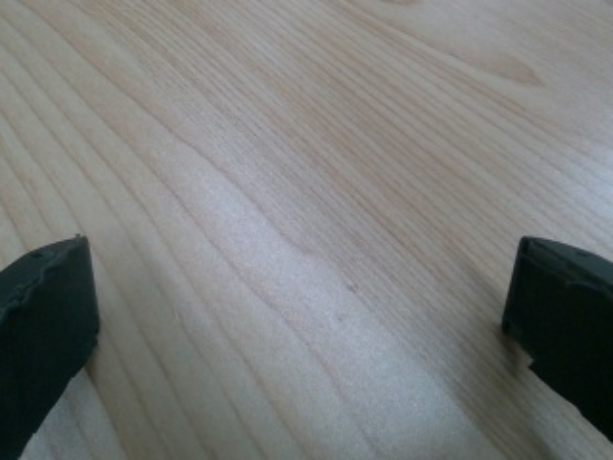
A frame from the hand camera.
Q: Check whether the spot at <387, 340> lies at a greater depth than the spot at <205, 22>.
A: no
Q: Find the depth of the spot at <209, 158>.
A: 11.3cm
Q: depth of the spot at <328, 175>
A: 11.4cm
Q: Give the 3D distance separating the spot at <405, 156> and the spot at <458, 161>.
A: 1.5cm
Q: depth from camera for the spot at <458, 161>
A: 12.0cm
